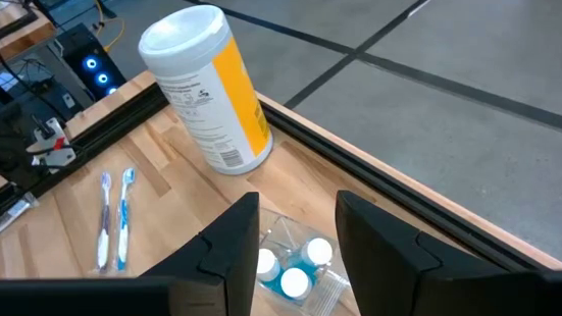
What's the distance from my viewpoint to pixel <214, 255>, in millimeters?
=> About 65 mm
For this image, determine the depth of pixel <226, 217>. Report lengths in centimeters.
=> About 8.5 cm
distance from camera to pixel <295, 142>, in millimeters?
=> About 505 mm
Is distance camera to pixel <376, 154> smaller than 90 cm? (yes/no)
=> No
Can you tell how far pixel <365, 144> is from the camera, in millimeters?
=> About 1576 mm
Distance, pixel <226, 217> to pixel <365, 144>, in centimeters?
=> About 154.8 cm
